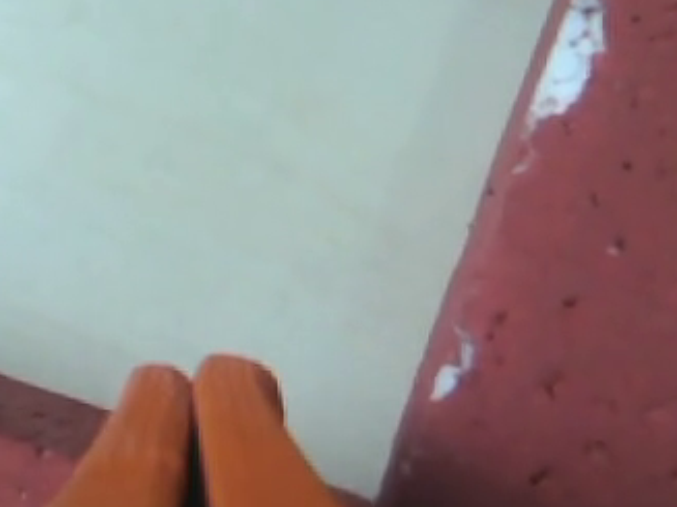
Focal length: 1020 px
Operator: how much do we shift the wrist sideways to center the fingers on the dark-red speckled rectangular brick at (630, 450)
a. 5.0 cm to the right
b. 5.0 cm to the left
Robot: a
